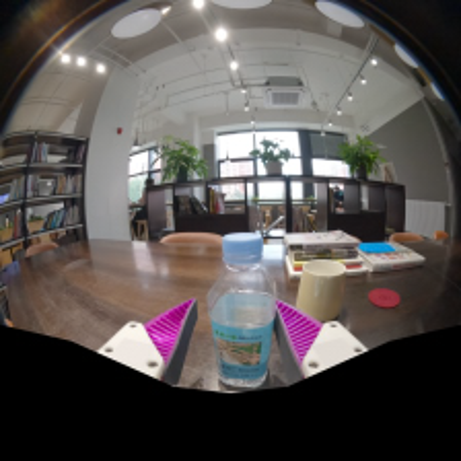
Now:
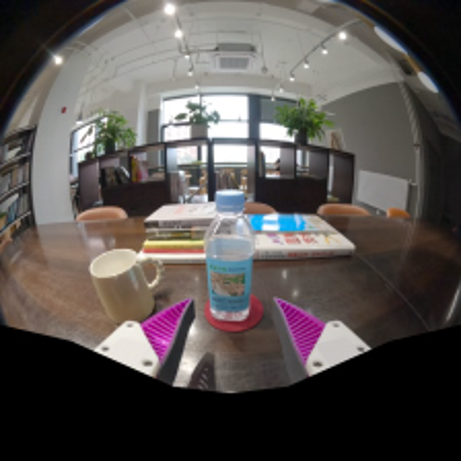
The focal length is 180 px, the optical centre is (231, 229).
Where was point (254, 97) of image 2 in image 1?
[303, 132]
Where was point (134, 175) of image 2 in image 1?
[212, 207]
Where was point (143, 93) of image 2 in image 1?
[197, 126]
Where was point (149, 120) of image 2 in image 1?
[204, 154]
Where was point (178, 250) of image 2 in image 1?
hidden
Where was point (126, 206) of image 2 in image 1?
hidden
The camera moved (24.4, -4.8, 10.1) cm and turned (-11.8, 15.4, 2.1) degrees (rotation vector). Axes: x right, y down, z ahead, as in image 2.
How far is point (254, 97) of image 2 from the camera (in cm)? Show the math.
Same point in image 1: (303, 132)
Lens distortion: too large to triangulate
Estimated depth ≈ 484.0 cm
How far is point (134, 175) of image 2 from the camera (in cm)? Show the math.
Same point in image 1: (212, 207)
Lens distortion: too large to triangulate
Estimated depth ≈ 141.7 cm
